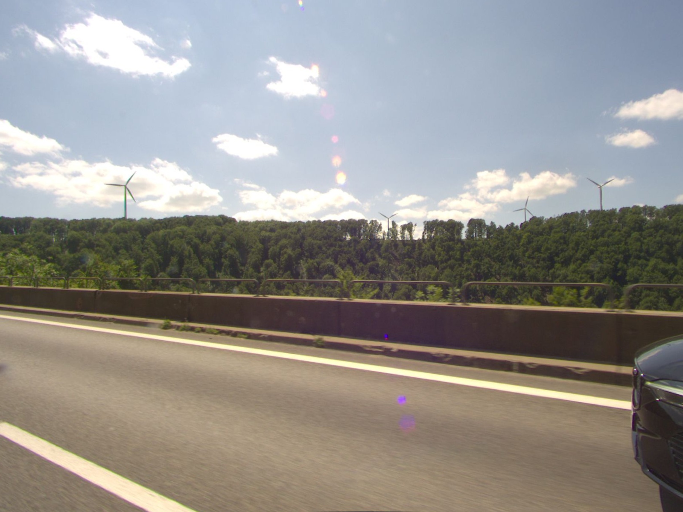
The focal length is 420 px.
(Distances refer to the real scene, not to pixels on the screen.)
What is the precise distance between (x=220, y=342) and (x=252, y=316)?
1.35 meters

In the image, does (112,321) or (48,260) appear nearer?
(112,321)

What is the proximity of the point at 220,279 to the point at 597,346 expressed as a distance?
28.6 ft

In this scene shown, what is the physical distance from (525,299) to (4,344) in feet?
43.6

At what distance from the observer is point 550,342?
634 cm

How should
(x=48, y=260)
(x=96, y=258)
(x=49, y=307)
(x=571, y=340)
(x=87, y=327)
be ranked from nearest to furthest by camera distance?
(x=571, y=340) → (x=87, y=327) → (x=49, y=307) → (x=96, y=258) → (x=48, y=260)

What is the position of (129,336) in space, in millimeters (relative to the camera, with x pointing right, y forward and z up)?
(-4822, 9841, -1775)

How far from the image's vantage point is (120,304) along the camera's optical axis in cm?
1360

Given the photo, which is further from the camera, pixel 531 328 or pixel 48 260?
pixel 48 260

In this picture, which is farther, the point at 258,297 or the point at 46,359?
the point at 258,297

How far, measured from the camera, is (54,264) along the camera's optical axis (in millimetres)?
37616

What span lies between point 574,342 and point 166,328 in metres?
9.36

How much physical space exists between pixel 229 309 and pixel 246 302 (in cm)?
63

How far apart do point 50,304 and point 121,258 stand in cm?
1261

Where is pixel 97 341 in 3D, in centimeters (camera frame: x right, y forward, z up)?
(-515, 916, -176)

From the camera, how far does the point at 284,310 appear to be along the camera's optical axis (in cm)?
959

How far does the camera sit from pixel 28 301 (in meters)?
17.4

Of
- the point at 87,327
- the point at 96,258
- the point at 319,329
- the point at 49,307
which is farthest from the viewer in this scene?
the point at 96,258

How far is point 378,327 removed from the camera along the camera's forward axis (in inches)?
320

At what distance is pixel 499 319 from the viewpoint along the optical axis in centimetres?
681

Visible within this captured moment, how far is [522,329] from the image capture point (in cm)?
659

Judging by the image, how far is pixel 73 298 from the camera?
1539cm

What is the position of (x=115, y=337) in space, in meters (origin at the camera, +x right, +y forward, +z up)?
(-5.09, 9.76, -1.78)
